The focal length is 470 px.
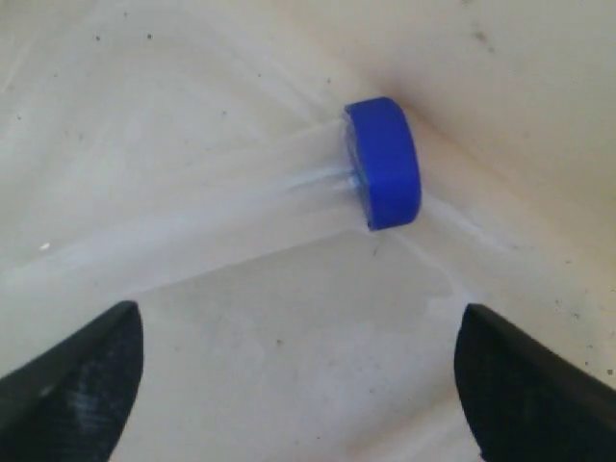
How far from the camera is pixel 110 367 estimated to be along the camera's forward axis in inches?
3.87

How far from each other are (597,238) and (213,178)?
0.384 feet

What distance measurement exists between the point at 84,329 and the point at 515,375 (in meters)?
0.087

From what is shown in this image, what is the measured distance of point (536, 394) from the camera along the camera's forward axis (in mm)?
86

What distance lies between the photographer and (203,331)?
5.88 inches

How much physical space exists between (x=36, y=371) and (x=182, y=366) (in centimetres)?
7.1

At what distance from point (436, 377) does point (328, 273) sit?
0.048 meters

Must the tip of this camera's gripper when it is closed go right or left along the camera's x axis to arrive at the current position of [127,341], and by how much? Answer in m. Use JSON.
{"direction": "left", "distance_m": 0.039}

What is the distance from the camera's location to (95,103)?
0.142 meters

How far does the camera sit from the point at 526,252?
0.147 metres

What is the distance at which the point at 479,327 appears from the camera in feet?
0.351

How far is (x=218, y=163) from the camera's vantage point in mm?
144

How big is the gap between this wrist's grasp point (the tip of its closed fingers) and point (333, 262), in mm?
32

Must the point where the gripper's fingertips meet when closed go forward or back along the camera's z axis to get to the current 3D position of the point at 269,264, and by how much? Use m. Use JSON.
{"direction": "forward", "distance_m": 0.027}

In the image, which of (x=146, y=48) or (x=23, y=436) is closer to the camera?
(x=23, y=436)

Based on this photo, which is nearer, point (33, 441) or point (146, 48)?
point (33, 441)

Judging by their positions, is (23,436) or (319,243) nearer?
(23,436)

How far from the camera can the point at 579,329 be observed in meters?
0.149

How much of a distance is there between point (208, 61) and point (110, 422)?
0.098 metres

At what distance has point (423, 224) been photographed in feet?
0.479

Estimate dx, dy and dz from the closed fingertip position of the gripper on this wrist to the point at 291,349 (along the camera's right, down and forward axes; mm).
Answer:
(-4, 12, 30)

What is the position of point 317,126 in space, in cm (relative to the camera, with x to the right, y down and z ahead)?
(0.3, -2.5, 14.3)

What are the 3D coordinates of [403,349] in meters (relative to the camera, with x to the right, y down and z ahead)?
(0.031, 0.044, 0.150)

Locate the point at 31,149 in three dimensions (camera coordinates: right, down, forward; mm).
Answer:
(-82, -18, 143)

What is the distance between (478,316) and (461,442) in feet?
0.217
